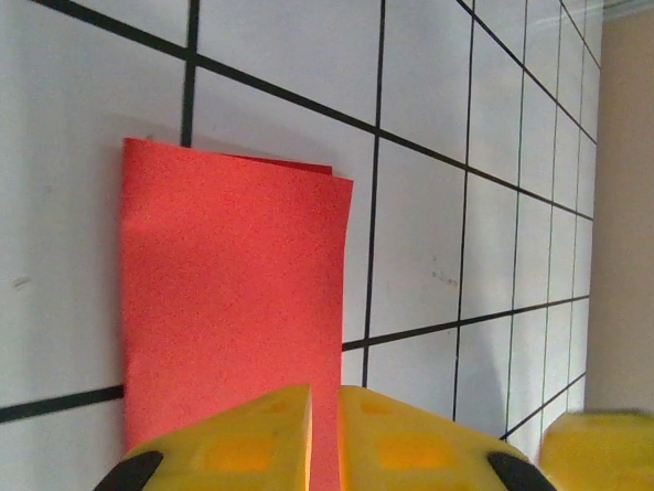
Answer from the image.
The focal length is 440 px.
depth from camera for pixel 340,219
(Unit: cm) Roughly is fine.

19cm

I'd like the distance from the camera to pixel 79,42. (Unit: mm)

110mm

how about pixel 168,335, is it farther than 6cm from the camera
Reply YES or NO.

YES

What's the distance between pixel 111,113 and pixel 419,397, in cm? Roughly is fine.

21cm

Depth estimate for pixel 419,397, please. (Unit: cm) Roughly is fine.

25cm

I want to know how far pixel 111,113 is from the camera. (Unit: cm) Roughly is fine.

12cm

